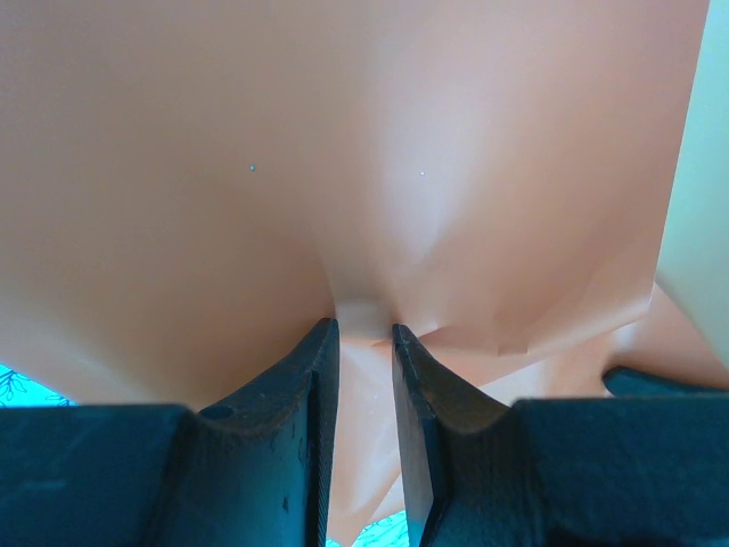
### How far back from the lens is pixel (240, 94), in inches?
The camera is 4.2 inches from pixel (240, 94).

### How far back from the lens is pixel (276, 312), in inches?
The camera is 5.4 inches from pixel (276, 312).

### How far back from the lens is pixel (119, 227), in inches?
The camera is 4.4 inches from pixel (119, 227).

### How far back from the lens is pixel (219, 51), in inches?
The camera is 4.1 inches from pixel (219, 51).

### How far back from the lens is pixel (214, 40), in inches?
The camera is 4.0 inches from pixel (214, 40).

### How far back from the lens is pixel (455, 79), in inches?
The camera is 4.9 inches from pixel (455, 79).

